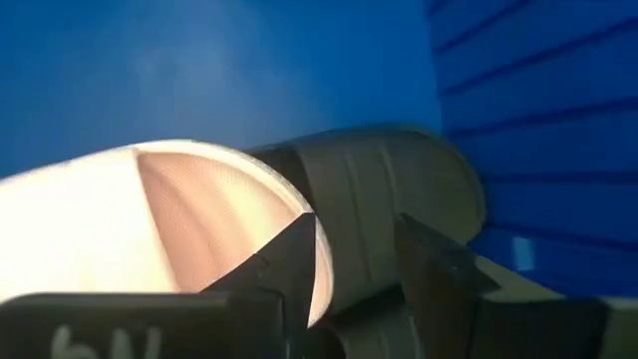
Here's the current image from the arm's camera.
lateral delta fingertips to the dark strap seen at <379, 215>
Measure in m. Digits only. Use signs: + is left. -0.020
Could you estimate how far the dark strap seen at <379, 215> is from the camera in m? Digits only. 0.160
